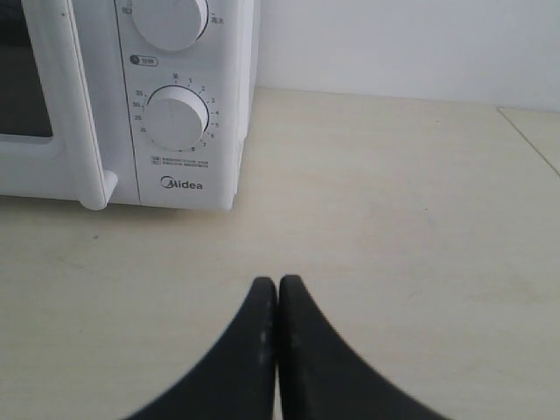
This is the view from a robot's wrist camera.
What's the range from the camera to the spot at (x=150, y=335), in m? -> The camera is 0.295 meters from the spot at (x=150, y=335).
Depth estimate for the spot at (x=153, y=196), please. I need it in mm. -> Looks like 369 millimeters.
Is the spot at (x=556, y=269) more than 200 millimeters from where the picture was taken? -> Yes.
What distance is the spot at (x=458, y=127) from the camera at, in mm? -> Maybe 607 millimeters.
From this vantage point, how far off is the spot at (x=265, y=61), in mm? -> About 638 millimeters from the camera.
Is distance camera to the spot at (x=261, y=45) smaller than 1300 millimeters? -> Yes.
